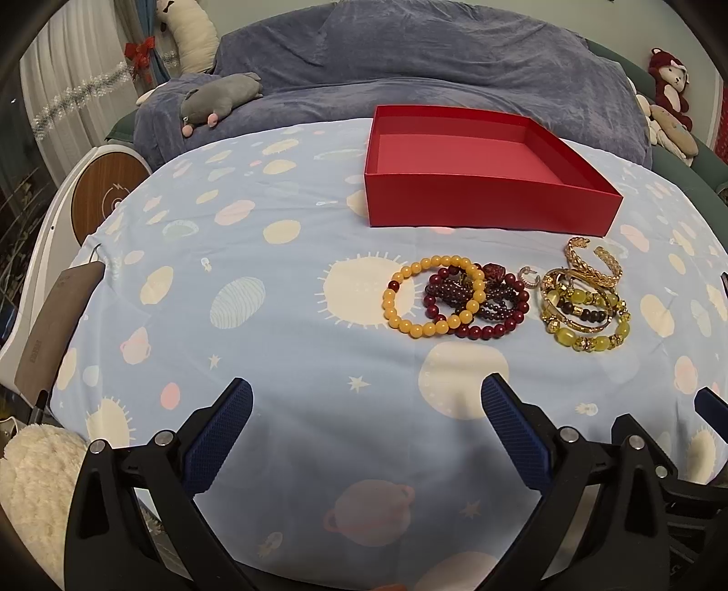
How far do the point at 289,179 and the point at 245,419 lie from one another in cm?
27.5

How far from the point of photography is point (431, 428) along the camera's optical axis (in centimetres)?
12.5

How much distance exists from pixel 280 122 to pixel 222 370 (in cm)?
92.5

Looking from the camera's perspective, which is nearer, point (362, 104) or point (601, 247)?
point (601, 247)

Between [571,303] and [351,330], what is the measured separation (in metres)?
0.16

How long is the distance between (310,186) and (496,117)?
0.29 meters

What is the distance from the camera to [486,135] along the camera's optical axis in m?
0.35

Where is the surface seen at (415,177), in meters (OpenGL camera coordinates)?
(0.036, 0.084, -0.185)

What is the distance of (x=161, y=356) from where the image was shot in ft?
0.53

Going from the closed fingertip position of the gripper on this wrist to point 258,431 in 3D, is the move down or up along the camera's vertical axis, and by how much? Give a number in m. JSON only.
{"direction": "down", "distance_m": 0.038}

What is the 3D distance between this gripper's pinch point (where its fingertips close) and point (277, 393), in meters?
0.05

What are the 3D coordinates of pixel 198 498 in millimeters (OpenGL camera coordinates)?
(-91, -111, -102)

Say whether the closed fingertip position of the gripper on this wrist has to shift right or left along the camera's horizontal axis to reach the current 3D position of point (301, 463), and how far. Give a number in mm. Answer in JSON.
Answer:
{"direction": "left", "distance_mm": 31}

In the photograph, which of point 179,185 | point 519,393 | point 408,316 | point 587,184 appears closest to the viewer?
point 519,393

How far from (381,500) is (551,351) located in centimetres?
12.8

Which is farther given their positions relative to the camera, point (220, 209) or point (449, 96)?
point (449, 96)

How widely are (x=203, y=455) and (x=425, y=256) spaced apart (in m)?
0.18

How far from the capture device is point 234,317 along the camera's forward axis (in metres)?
0.18

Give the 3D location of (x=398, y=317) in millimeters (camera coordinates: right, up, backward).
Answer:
(20, -13, -164)

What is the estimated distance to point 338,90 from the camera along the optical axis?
2.894ft

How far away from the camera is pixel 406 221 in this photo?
0.22 metres

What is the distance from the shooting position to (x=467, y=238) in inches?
8.18

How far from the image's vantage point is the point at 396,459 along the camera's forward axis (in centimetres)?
11.7

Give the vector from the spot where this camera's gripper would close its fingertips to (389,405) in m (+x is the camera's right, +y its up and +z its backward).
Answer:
(0.013, -0.022, -0.005)

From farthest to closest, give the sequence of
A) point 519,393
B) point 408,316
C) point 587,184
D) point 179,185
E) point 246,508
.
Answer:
point 179,185 → point 587,184 → point 408,316 → point 519,393 → point 246,508

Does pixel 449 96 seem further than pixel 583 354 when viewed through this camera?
Yes

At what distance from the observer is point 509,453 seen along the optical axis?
78 millimetres
